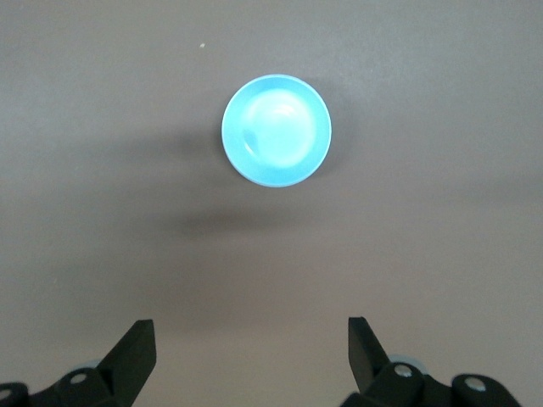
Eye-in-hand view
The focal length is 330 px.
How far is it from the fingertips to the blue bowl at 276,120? 27.6 centimetres
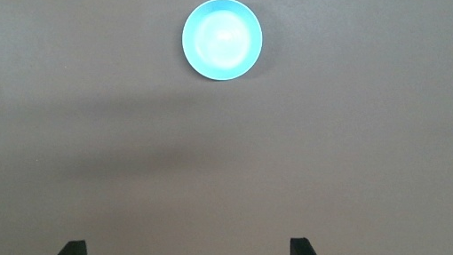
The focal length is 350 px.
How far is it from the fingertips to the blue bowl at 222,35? 43.2 centimetres
